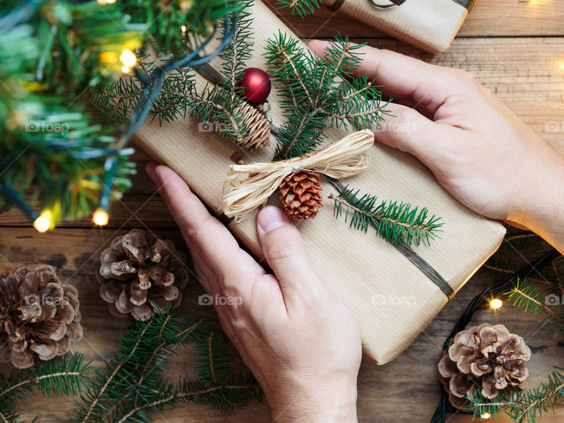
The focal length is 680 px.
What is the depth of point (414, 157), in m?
0.43
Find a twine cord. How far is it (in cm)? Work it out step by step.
Pixel: (273, 173)
Endpoints: (221, 198), (373, 142)
Apparent span = sqrt((373 - 221)^2 + (198 - 142)^2) = 162 px
Real span: about 9.5 cm
Depth = focal length * real span / apparent span = 680 * 9.5 / 162 = 39.9 cm
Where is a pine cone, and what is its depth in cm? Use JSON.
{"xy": [29, 315], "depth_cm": 42.7}
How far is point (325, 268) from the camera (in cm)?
41.4
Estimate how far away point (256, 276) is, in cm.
42.2
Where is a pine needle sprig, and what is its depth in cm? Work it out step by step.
Pixel: (386, 218)
Endpoints: (330, 197), (438, 233)
Apparent span = sqrt((438 - 330)^2 + (233 - 197)^2) = 114 px
Real span: about 6.8 cm
Depth = focal length * real span / apparent span = 680 * 6.8 / 114 = 40.6 cm
